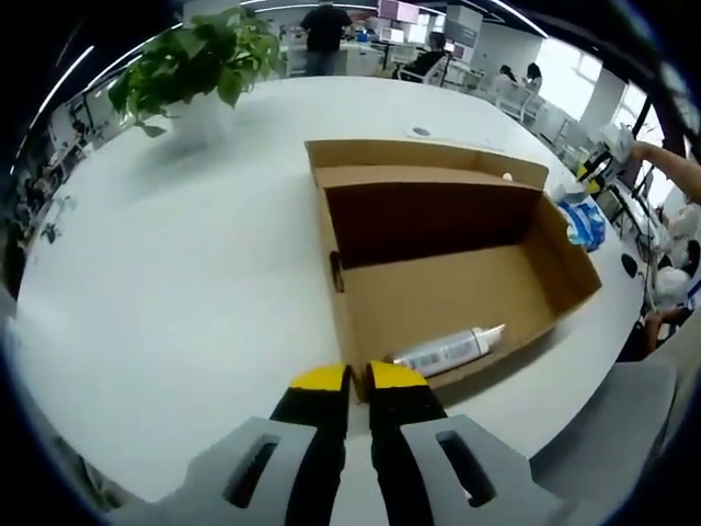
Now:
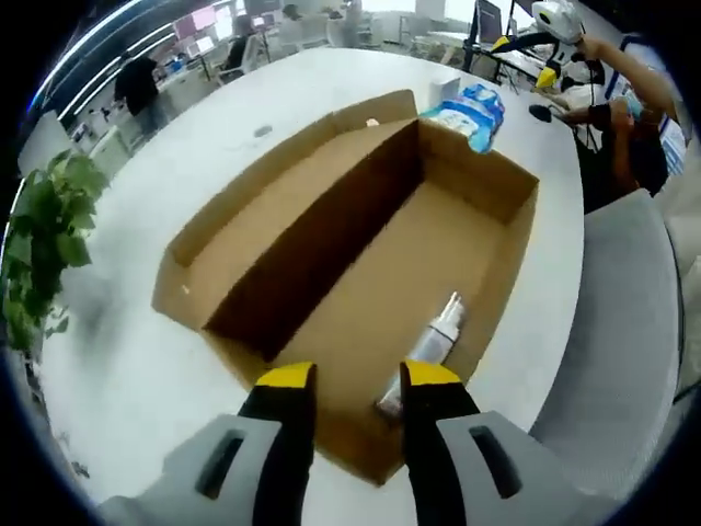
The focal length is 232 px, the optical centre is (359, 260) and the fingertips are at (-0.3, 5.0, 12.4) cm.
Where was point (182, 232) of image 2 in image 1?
[326, 142]
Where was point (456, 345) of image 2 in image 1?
[481, 360]
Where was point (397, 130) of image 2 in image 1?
[524, 187]
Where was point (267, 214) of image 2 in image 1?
[397, 173]
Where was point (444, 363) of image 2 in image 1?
[464, 367]
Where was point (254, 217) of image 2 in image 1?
[387, 170]
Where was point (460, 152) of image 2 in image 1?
[557, 232]
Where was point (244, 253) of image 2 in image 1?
[371, 178]
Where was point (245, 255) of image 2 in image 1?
[371, 178]
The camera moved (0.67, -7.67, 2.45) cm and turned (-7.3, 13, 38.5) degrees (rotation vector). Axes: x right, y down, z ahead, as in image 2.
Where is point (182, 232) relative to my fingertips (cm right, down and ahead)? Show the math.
In image 1: (326, 142)
Lens distortion: significant, but it mostly cancels in the depth
Corrected for the turn = (326, 142) rotated by (7.3, -13, -38.5) degrees = (178, 164)
Disparity in y = 164 - 232 = -68 px
Pixels from centre = 164 - 260 = -96 px
Depth = (focal length * move down - pixels from centre * move ahead) / disparity = (232 * (-7.67) - (-96) * 2.45) / (-68) = (-1779.44 - (-235.2)) / (-68) = -1544.24 / (-68) = 22.7 cm
Right of the camera ~ -22.2 cm
Down from the camera ~ -3.5 cm
From the fingertips = (right, down, depth) - fingertips = (-22.2, -3.5, 22.7) - (-0.3, 5.0, 12.4) = (-21.9, -8.5, 10.3) cm
Between the fingers? no
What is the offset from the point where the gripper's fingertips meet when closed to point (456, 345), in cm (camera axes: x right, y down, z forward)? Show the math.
In image 1: (481, 360)
Lens distortion: too large to triangulate
Depth ~ 17.2 cm
Right of the camera ~ 8.1 cm
Down from the camera ~ 7.1 cm
From the fingertips = (right, down, depth) - fingertips = (8.1, 7.1, 17.2) - (-0.3, 5.0, 12.4) = (8.4, 2.1, 4.8) cm
Between the fingers? no
